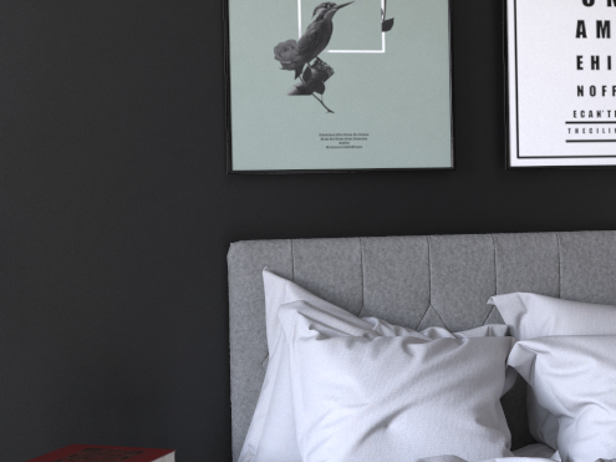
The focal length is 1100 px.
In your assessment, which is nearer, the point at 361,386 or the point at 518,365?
the point at 361,386

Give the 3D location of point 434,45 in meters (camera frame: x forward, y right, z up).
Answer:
(3.79, 0.44, 0.64)

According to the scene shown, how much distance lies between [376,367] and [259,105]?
1.04m

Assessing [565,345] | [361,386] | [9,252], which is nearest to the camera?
[361,386]

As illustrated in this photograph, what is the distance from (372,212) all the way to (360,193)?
78 millimetres

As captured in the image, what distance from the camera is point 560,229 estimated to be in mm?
3919

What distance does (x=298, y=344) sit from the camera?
3.36 metres

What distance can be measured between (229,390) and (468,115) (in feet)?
4.15

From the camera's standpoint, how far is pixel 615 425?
3135 millimetres

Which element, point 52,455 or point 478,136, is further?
point 478,136

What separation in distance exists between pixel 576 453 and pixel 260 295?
1118 mm

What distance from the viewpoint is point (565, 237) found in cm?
377

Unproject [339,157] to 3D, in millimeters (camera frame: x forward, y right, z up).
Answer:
(3756, 107, 250)

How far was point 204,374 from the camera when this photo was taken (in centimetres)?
376

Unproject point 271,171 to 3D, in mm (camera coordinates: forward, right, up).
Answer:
(3720, -120, 201)

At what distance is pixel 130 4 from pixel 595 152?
5.55 ft

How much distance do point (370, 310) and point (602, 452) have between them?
911 mm

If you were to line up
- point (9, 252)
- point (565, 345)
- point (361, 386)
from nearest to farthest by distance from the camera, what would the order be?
point (361, 386), point (565, 345), point (9, 252)

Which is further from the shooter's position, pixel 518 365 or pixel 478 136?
pixel 478 136

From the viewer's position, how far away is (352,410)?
3.09 meters

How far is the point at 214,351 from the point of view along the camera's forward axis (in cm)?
376

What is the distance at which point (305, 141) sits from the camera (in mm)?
3738

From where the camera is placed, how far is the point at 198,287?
3750 millimetres
